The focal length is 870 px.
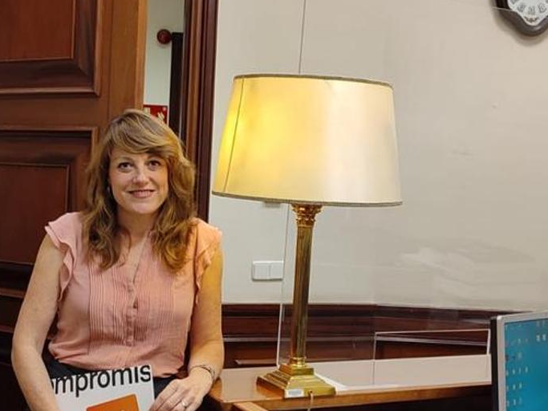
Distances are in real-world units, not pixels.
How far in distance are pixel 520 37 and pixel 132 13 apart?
5.73ft

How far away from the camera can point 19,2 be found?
271 centimetres

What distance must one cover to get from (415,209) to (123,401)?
1608 millimetres

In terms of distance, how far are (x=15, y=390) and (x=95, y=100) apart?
942 mm

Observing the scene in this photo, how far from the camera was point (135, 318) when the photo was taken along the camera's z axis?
1.82 metres

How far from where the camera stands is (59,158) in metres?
2.65

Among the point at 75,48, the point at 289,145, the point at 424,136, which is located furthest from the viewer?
the point at 424,136

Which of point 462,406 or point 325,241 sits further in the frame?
point 325,241

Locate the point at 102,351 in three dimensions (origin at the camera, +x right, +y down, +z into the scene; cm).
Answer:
(-36, 31, 182)

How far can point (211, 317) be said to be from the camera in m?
1.91

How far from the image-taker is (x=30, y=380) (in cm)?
174

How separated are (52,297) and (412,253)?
1606mm

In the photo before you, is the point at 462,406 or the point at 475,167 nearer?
the point at 462,406

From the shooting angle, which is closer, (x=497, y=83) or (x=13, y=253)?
(x=13, y=253)

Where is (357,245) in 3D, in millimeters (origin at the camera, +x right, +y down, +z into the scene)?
(282, 135, 2936)

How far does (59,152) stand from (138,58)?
395mm

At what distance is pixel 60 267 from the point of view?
181 cm

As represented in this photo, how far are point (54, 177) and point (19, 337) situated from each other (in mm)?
948

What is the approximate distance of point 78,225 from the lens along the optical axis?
185cm

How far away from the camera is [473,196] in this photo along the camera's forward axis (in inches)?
128

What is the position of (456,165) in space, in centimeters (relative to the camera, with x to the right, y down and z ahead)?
(67, -15, 319)

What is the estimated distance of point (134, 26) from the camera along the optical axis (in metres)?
2.52

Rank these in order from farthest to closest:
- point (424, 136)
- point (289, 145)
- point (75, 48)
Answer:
point (424, 136)
point (75, 48)
point (289, 145)
